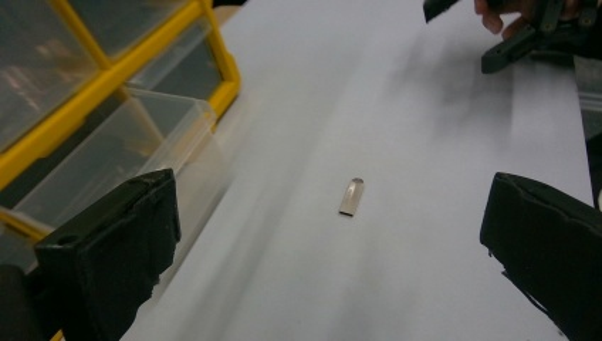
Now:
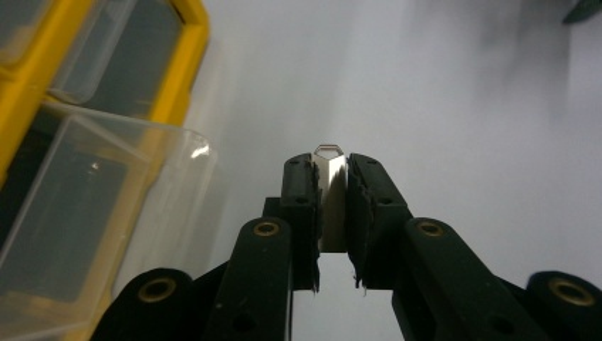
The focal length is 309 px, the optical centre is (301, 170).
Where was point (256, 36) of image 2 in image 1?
[272, 94]
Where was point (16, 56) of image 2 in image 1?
[116, 58]
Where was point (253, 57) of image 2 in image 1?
[267, 106]
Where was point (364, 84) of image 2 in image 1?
[346, 124]
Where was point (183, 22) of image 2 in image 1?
[222, 79]
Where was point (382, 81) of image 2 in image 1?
[360, 123]
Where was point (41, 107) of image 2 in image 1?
[118, 89]
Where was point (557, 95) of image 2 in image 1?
[501, 137]
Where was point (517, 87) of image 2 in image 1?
[468, 130]
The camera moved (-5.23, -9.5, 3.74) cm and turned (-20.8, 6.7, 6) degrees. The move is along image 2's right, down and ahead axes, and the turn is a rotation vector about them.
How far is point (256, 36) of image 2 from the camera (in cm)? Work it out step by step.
Same point in image 1: (272, 94)
Lens distortion: small
Without the rotation = (272, 94) rotated by (20.8, -6.7, -6) degrees = (210, -40)
Parallax in y = -40 - 36 = -76 px
Pixels from centre = -40 - 170 = -210 px
Depth = (focal length × move down - pixels from centre × move ahead) / parallax = (309 × (-9.5) - (-210) × 3.74) / (-76) = (-2935.5 - (-785.4)) / (-76) = -2150.1 / (-76) = 28.3 cm
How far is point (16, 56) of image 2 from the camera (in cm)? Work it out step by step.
Same point in image 1: (116, 58)
Lens distortion: small
Without the rotation = (116, 58) rotated by (20.8, -6.7, -6) degrees = (-13, -85)
Parallax in y = -85 - 56 = -141 px
Pixels from centre = -85 - 170 = -255 px
Depth = (focal length × move down - pixels from centre × move ahead) / parallax = (309 × (-9.5) - (-255) × 3.74) / (-141) = (-2935.5 - (-953.7)) / (-141) = -1981.8 / (-141) = 14.1 cm
